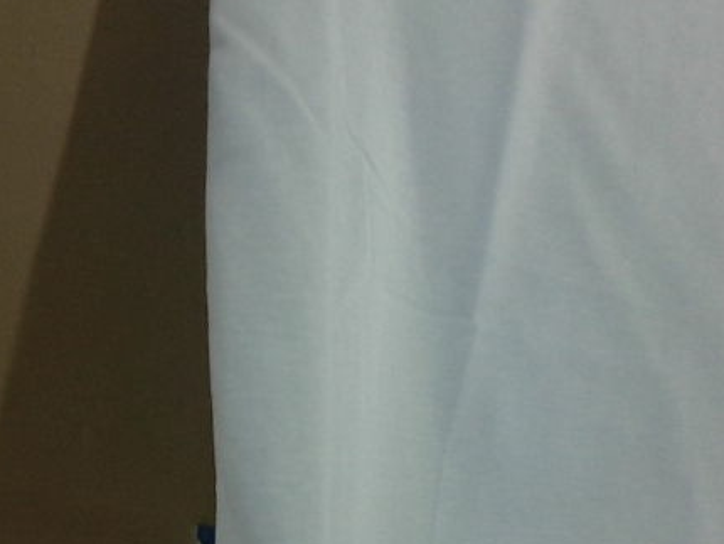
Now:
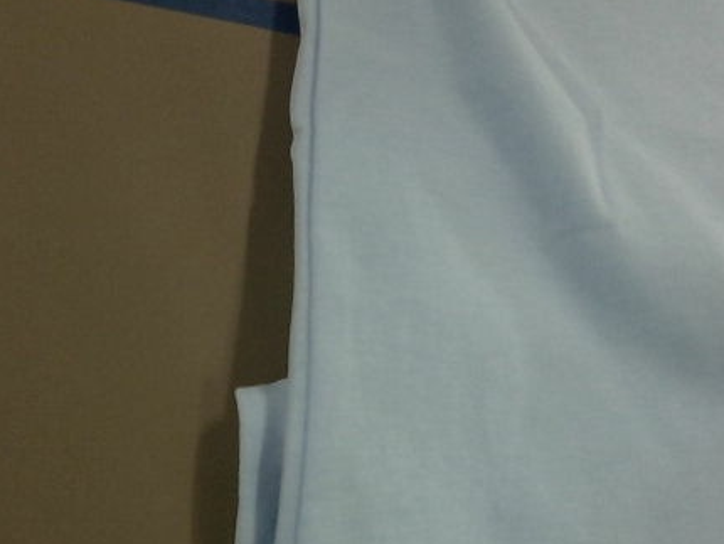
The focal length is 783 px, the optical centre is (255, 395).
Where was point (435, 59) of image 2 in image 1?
out of view
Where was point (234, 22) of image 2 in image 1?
out of view
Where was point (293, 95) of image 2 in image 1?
out of view
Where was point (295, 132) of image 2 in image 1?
out of view
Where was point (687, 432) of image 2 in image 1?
out of view
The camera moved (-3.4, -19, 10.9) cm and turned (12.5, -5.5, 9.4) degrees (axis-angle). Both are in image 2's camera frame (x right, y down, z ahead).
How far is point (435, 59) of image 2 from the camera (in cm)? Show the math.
Same point in image 1: out of view, so can't triangulate
Depth ≈ 21.7 cm
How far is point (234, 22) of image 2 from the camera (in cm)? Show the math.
Same point in image 1: out of view, so can't triangulate
Depth ≈ 21.1 cm
